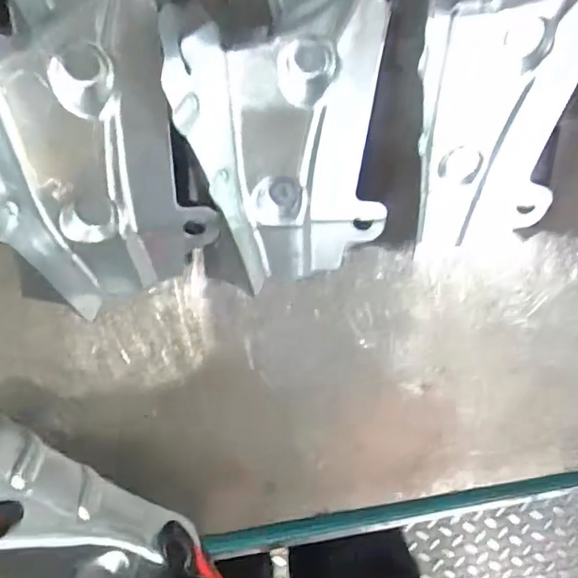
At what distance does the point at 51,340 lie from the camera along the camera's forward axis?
1.540 ft

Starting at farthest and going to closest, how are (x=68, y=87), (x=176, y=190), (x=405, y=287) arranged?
1. (x=405, y=287)
2. (x=176, y=190)
3. (x=68, y=87)

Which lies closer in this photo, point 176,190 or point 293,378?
point 176,190

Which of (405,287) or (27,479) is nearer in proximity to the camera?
(27,479)

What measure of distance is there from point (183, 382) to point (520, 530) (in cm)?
70.9

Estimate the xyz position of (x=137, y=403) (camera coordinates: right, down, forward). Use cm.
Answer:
(-13.6, 10.3, 47.6)

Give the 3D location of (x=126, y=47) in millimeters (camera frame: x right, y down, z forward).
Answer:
(-92, -137, 305)

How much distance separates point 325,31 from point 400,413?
0.336 metres

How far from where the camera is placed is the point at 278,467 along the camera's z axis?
51.3 centimetres

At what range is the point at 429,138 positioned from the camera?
375 mm

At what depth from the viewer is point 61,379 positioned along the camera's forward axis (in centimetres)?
47.0

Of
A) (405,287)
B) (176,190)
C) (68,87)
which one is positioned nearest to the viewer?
(68,87)

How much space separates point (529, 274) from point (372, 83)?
0.824ft

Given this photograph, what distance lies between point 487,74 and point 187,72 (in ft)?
0.683

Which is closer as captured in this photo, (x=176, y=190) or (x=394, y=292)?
(x=176, y=190)

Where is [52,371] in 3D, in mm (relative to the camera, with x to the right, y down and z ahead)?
(-208, 73, 469)

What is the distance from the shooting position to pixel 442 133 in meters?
0.377

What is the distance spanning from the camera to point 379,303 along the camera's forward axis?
488 millimetres

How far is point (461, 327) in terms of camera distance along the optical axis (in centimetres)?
49.2

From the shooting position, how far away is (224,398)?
1.625 feet

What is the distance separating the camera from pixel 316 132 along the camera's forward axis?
36.2cm

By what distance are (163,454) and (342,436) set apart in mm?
172

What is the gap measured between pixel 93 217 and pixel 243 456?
0.907ft
